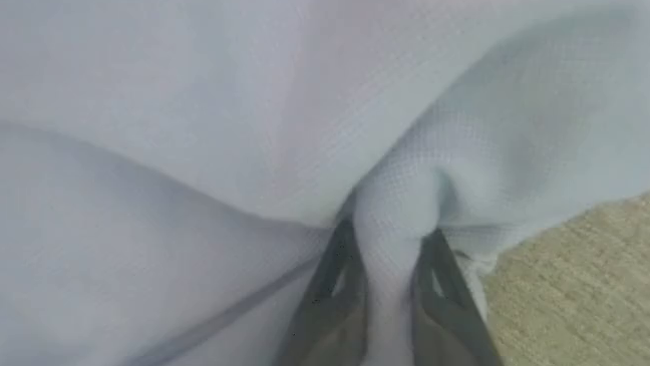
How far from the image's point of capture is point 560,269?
0.10 metres

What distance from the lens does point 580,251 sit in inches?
3.92

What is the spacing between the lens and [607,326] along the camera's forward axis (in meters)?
0.10

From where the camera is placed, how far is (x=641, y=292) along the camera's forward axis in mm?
98

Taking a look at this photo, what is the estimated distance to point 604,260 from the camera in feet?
0.32
